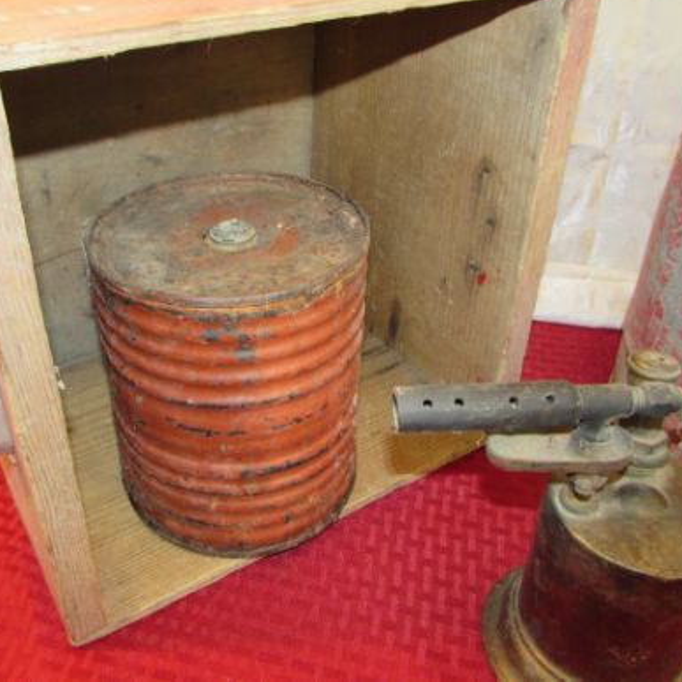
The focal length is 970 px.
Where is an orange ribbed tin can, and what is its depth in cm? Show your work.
Position in the image: (231, 353)
Edges: (224, 177), (242, 554)
Apparent span = sqrt((242 - 224)**2 + (554 - 177)**2) = 377 px
True span ~ 20.4 cm
Depth = focal length * true span / apparent span = 970 * 20.4 / 377 = 52.5 cm
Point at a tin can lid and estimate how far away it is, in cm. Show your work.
Position in the image: (228, 240)
Edges: (87, 247), (365, 233)
Apparent span = sqrt((365 - 87)**2 + (247 - 233)**2) = 278 px
True span ~ 15.2 cm
Depth = focal length * true span / apparent span = 970 * 15.2 / 278 = 53.0 cm
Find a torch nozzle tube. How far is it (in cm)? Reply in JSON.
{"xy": [527, 407], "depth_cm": 41.2}
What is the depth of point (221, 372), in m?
0.497
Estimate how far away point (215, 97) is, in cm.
69.8
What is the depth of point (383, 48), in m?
0.642
